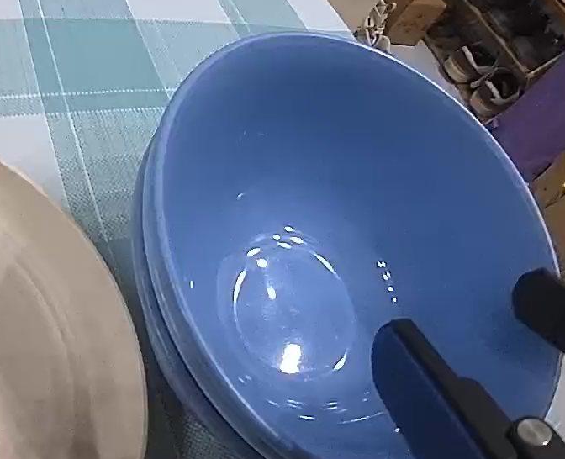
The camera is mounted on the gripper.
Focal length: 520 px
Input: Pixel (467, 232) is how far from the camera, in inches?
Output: 10.5 in
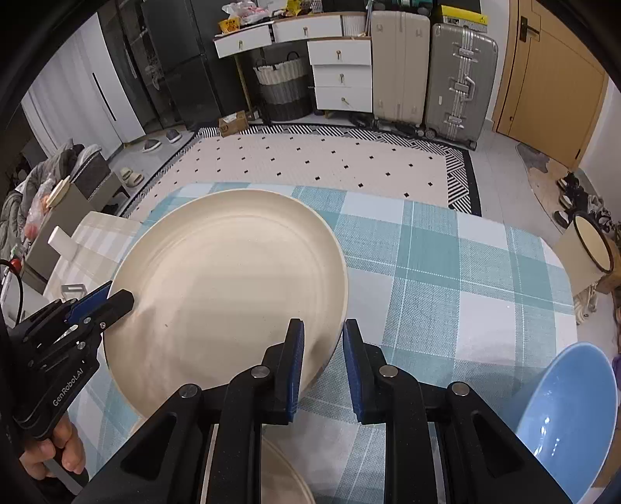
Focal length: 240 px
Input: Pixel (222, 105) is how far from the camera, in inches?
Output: 59.6 in
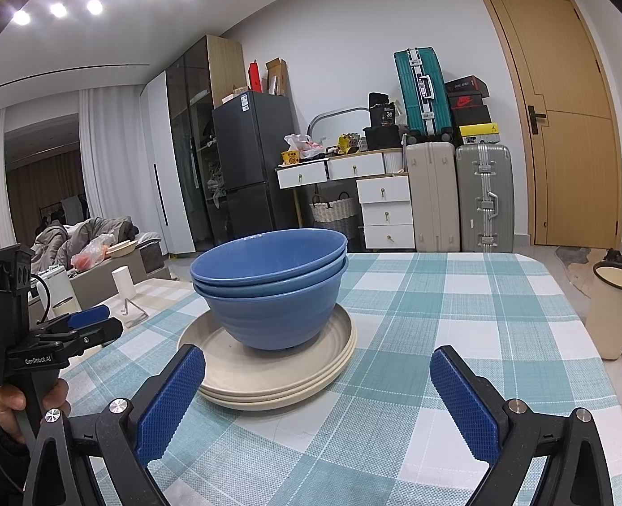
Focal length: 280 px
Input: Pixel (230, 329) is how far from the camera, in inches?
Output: 11.0 in
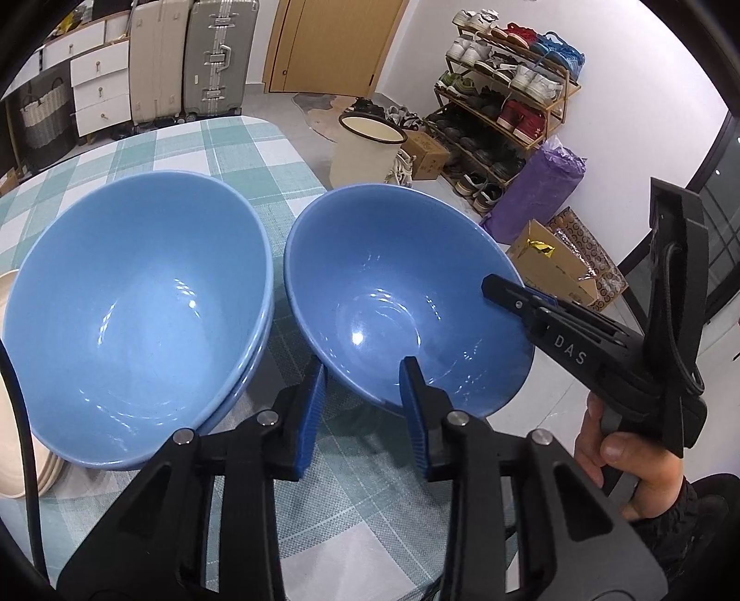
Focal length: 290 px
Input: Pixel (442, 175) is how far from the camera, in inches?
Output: 69.6 in
